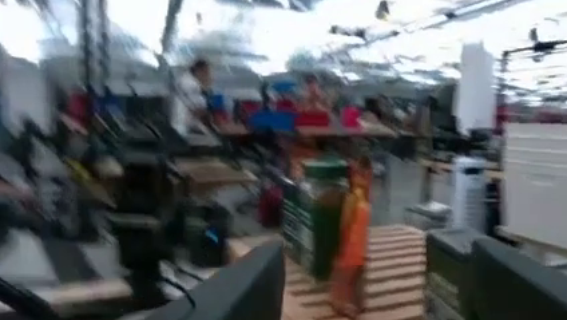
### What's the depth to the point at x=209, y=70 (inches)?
183.7

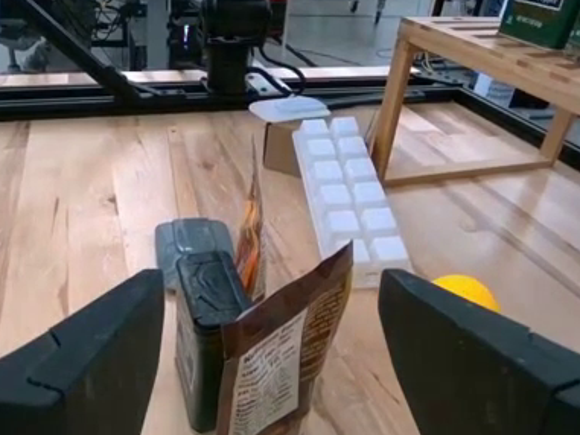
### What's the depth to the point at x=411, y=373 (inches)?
3.8

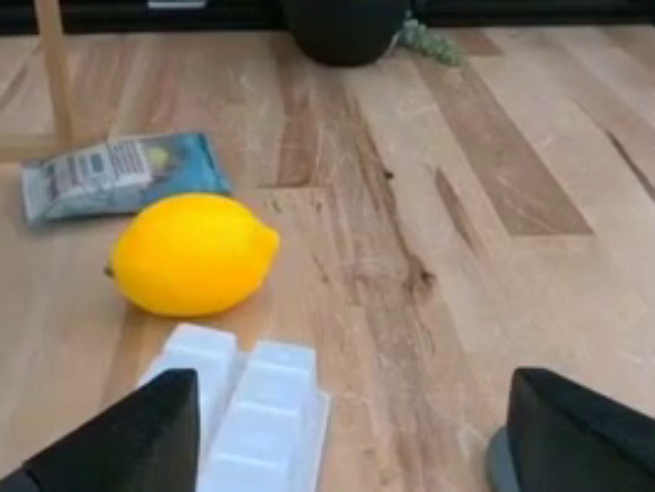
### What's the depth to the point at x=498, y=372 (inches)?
14.0

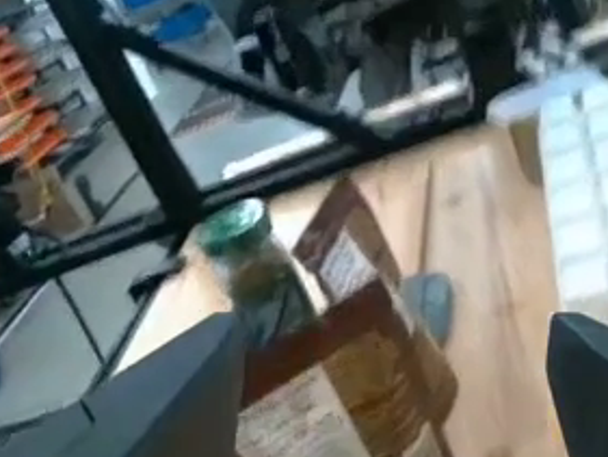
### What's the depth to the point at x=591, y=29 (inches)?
29.8

